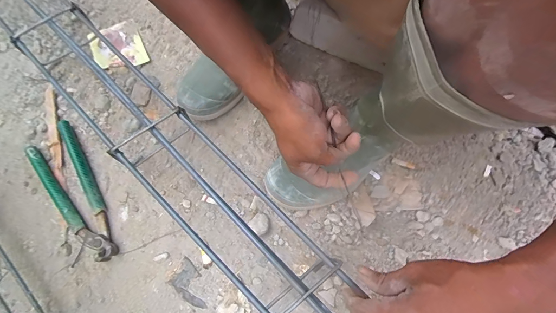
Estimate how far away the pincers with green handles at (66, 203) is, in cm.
48.4
